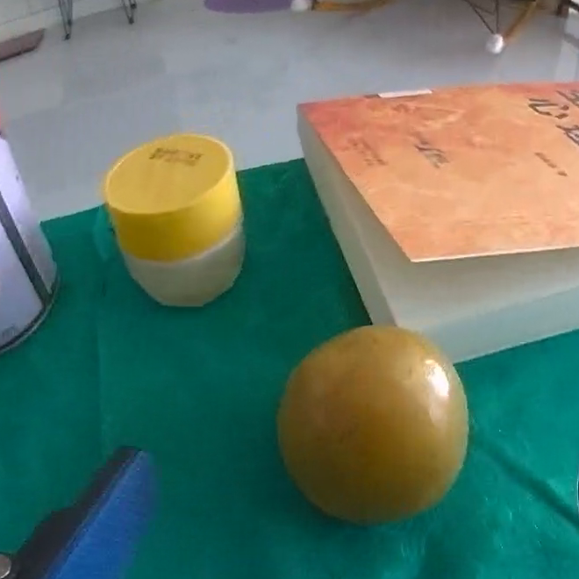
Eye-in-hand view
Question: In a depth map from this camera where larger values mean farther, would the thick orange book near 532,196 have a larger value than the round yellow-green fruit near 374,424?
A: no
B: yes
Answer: B

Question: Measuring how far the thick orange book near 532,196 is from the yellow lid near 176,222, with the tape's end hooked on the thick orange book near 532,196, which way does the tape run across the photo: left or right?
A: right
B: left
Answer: B

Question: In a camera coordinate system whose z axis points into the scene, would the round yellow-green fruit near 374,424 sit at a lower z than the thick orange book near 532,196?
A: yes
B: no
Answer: A

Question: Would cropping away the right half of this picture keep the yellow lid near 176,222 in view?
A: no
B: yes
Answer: B

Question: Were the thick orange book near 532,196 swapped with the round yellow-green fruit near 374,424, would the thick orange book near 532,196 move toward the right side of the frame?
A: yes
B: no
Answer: B

